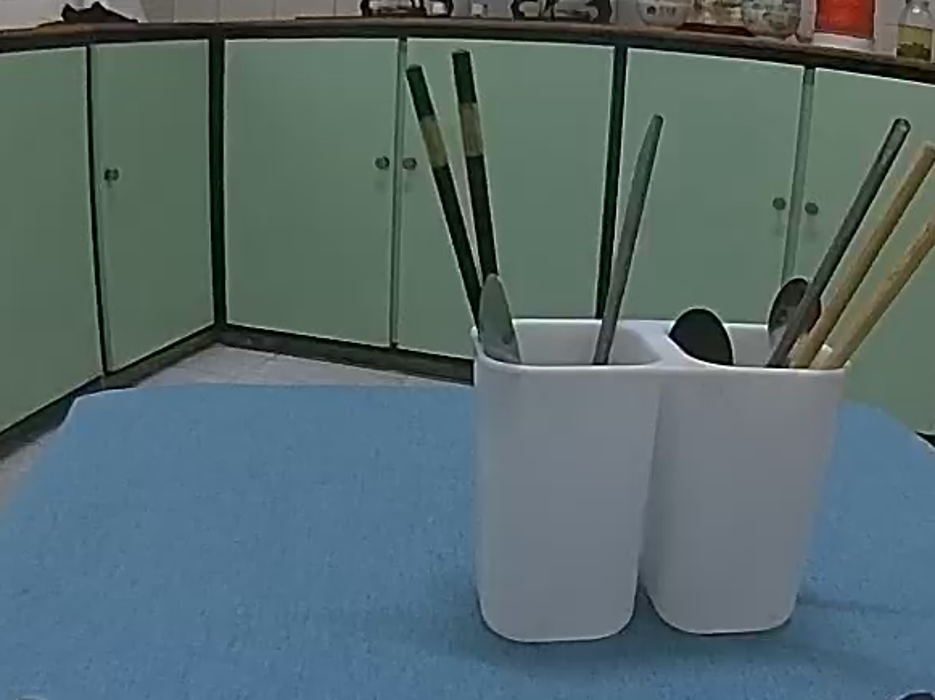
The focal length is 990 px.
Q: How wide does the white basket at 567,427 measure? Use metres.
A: Approx. 0.069 metres
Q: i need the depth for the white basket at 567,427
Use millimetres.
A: Approx. 373 millimetres
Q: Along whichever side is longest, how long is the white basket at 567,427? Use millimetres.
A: Approx. 139 millimetres
